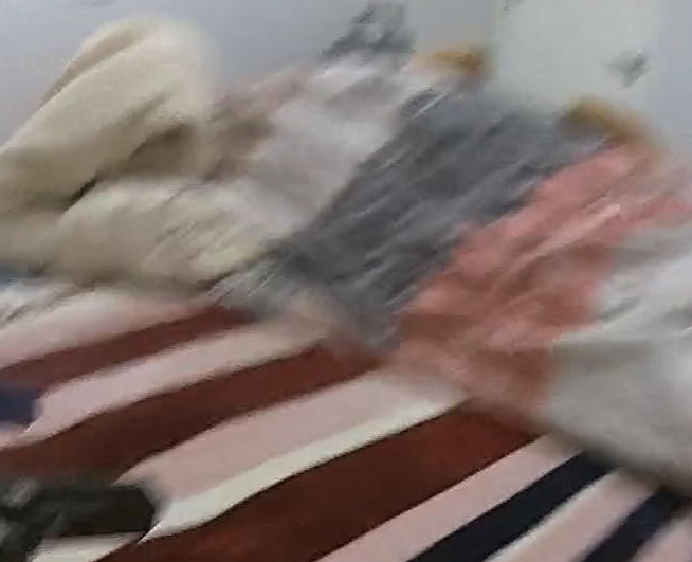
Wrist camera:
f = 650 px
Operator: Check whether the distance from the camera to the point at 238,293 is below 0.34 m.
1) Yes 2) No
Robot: 2) No
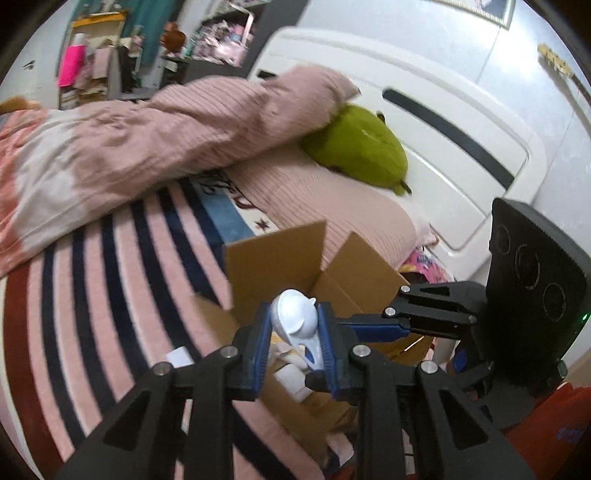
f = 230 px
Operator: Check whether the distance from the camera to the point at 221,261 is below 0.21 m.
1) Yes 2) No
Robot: 2) No
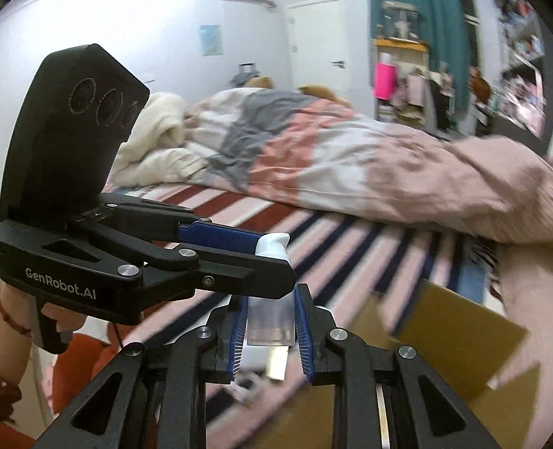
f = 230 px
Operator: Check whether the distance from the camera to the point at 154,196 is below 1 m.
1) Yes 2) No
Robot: 1) Yes
